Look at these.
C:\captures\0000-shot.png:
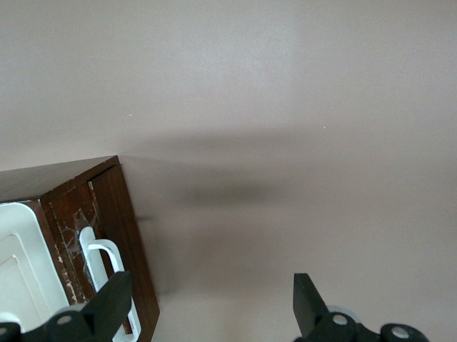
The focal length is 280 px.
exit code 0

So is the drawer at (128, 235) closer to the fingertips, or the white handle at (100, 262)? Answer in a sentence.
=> It's the white handle that's closer.
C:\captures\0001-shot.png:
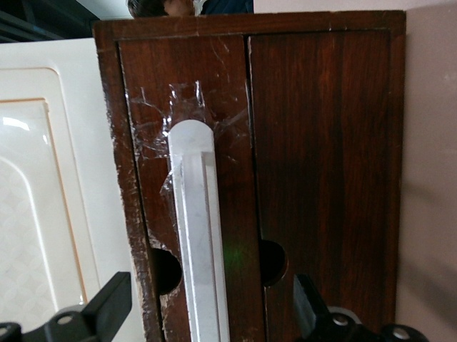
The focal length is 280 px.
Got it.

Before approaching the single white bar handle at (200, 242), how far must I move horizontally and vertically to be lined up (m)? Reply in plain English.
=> 0.007 meters to the left and 0.010 meters up in the gripper's frame.
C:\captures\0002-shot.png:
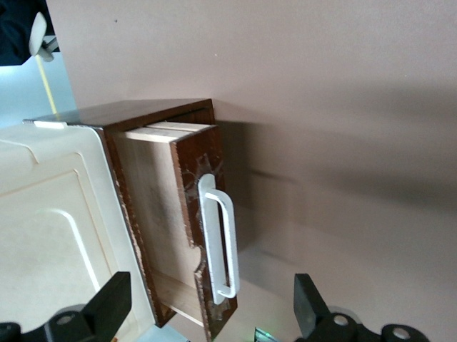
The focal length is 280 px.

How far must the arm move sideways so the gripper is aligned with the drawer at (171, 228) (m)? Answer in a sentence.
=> It comes to 0.082 meters to the left.
